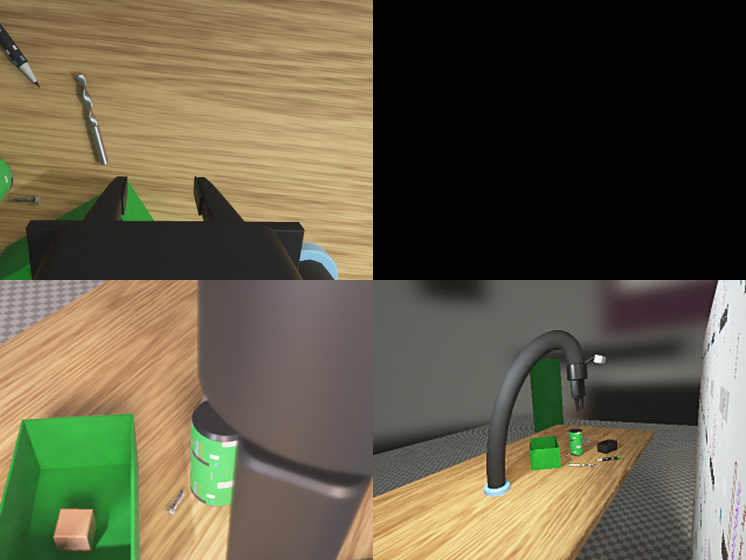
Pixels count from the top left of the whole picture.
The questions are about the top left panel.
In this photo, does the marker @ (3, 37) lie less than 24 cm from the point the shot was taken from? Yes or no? No
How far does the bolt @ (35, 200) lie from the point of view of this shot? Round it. The picture puts the bolt @ (35, 200) at a depth of 43 cm.
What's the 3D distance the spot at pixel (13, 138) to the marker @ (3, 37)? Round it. A straight line from the spot at pixel (13, 138) to the marker @ (3, 37) would be 12 cm long.
